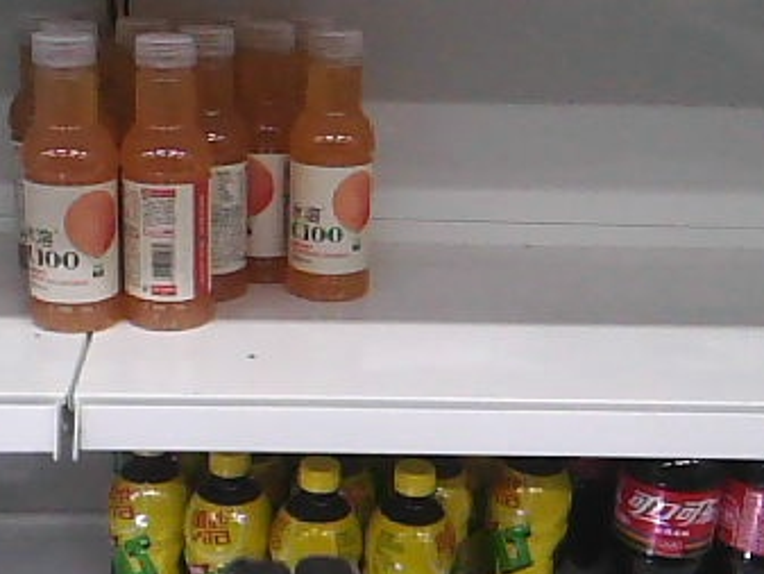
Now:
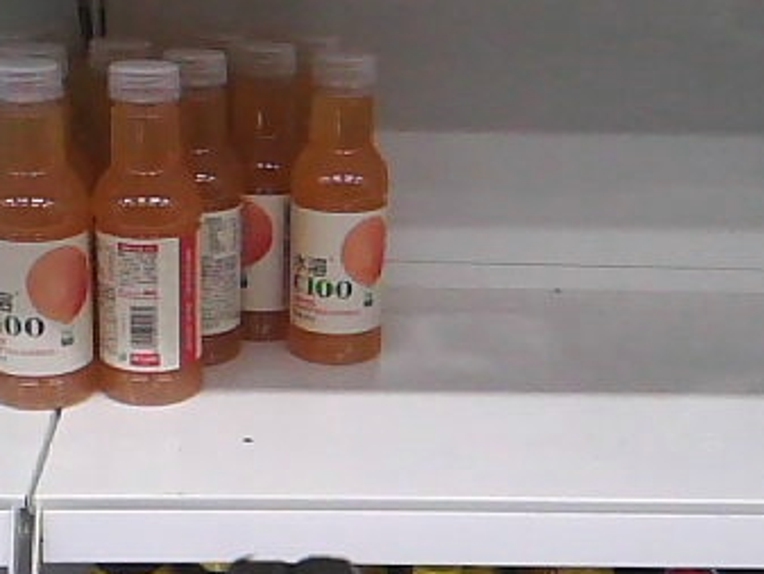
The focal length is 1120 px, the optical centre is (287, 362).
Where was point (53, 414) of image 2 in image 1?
[85, 337]
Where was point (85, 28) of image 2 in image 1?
[110, 9]
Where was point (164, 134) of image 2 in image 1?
[181, 96]
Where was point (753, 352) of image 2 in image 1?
[694, 294]
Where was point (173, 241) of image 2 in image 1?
[189, 187]
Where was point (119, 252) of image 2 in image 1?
[142, 197]
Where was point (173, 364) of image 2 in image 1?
[188, 294]
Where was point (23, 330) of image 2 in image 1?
[61, 263]
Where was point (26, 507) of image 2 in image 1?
[66, 404]
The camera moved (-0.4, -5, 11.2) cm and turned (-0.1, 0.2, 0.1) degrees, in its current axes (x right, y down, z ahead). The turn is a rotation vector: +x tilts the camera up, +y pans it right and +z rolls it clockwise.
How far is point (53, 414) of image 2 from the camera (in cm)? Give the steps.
Match in image 1: (85, 337)
Lens distortion: small
Corrected for the turn = (85, 337) rotated by (0.1, -0.2, -0.1) degrees = (81, 335)
Shift in y = 335 - 414 = -79 px
Pixels from centre = 335 - 362 = -27 px
Depth = (focal length · move down - pixels from centre · move ahead) / shift = (1120 · (-5) - (-27) · 11.2) / (-79) = (-5600 - (-302.4)) / (-79) = -5297.6 / (-79) = 67.1 cm
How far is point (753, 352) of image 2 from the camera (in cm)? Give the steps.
Match in image 1: (694, 294)
Lens distortion: small
Corrected for the turn = (694, 294) rotated by (0.1, -0.2, -0.1) degrees = (690, 291)
Shift in x = 690 - 753 = -63 px
Pixels from centre = 690 - 287 = 403 px
Depth = (focal length · move right - pixels from centre · move ahead) / shift = (1120 · (-0.4) - 403 · 11.2) / (-63) = (-448 - 4513.6) / (-63) = -4961.6 / (-63) = 78.8 cm
